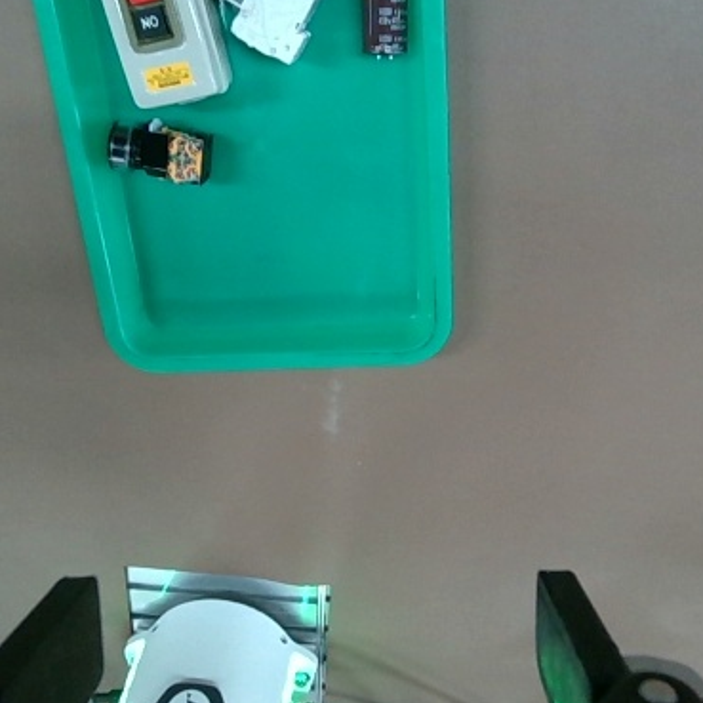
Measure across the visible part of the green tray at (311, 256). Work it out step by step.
Physical span ~ 26.1 cm
Opposite edges: (64, 137), (448, 110)
Apparent span = sqrt((448 - 64)**2 + (137 - 110)**2) = 385 px
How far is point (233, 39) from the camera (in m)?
0.498
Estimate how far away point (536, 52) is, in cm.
49.3
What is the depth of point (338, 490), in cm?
64.5
